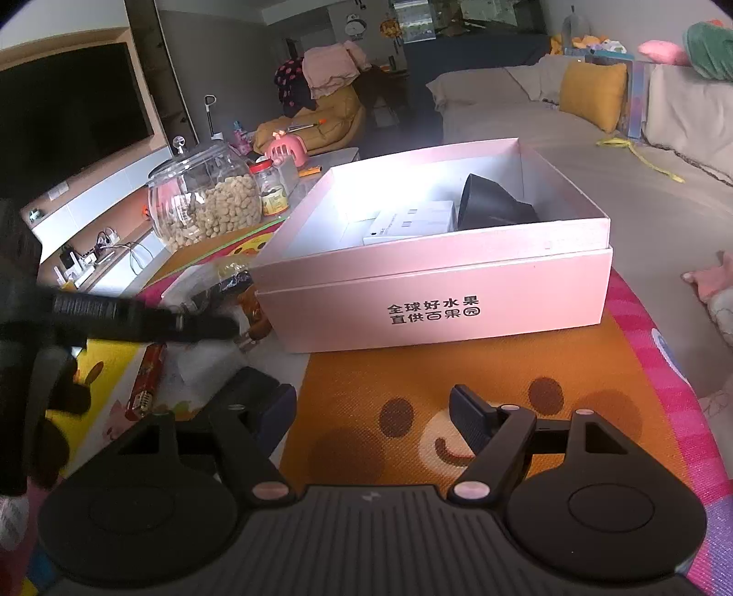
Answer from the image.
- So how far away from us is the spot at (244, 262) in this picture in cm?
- Approx. 30.6 cm.
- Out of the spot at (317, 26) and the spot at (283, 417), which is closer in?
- The spot at (283, 417).
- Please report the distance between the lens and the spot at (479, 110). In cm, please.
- Approx. 138.2 cm.
